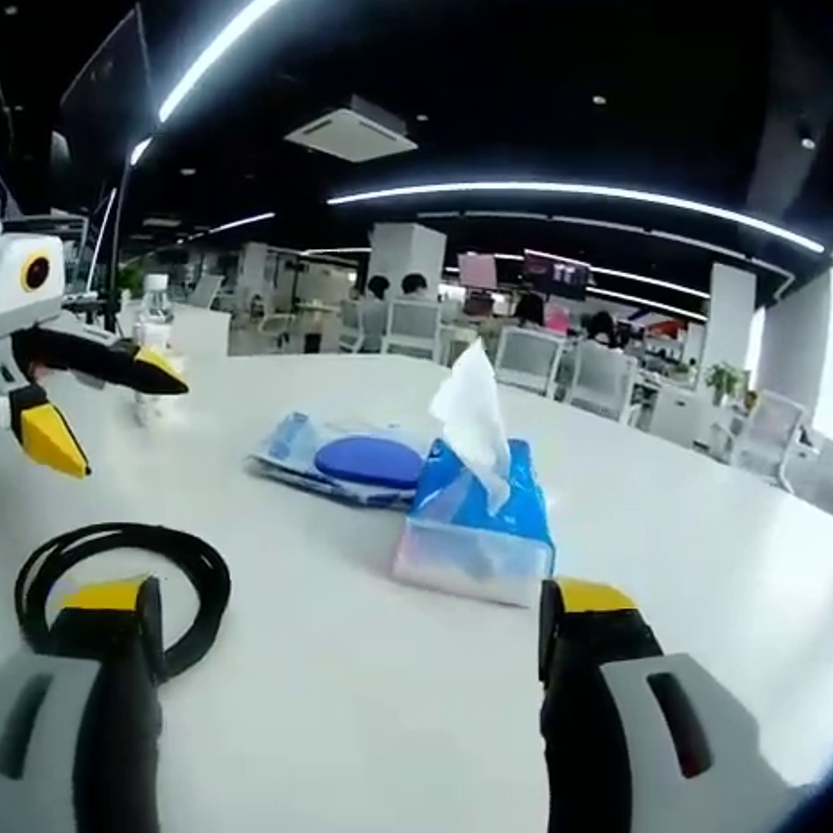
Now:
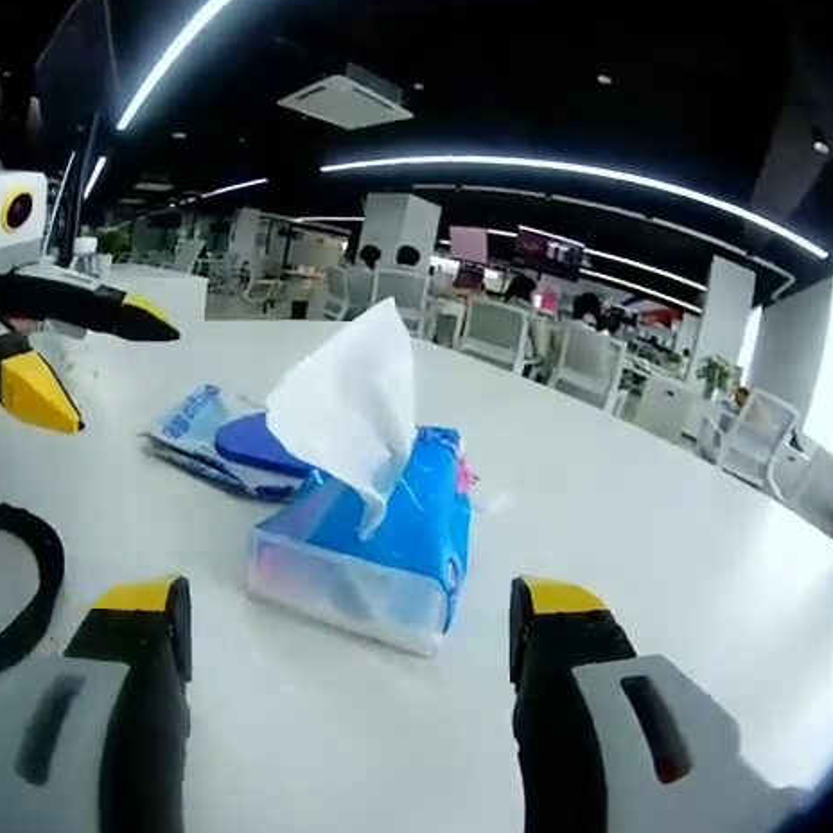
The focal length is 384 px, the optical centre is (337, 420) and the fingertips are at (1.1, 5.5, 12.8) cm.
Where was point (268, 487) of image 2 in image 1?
[377, 496]
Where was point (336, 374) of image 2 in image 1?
[459, 399]
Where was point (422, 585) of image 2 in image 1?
[539, 548]
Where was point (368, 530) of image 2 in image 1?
[496, 509]
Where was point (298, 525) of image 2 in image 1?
[443, 510]
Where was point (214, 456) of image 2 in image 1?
[321, 475]
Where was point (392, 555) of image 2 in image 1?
[516, 526]
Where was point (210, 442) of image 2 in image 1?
[312, 463]
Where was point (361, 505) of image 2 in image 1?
[485, 491]
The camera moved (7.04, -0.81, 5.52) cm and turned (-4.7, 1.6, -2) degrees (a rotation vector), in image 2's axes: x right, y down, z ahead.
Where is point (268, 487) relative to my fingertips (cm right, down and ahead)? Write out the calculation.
Match in image 1: (377, 496)
Lens distortion: small
Without the rotation = (377, 496) rotated by (4.7, -1.6, 2) degrees = (364, 465)
Parallax in x = 364 − 268 = 96 px
Pixels from centre = 364 − 337 = 27 px
Depth = (focal length × move right − pixels from centre × move ahead) / parallax = (384 × 7.04 − 27 × 5.52) / 96 = (2703.36 − 149.04) / 96 = 2554.32 / 96 = 26.6 cm
Right of the camera ≈ -4.9 cm
Down from the camera ≈ 4.8 cm
From the fingertips = (right, down, depth) − fingertips = (-4.9, 4.8, 26.6) − (1.1, 5.5, 12.8) = (-6.0, -0.7, 13.8) cm
Is that point where the fingertips would close? no
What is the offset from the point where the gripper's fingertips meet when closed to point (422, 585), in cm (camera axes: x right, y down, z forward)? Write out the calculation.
Match in image 1: (539, 548)
Lens distortion: too large to triangulate
Depth ≈ 14.7 cm
Right of the camera ≈ 3.5 cm
Down from the camera ≈ 6.9 cm
From the fingertips = (right, down, depth) − fingertips = (3.5, 6.9, 14.7) − (1.1, 5.5, 12.8) = (2.4, 1.4, 1.9) cm
Is that point where the fingertips would close? no
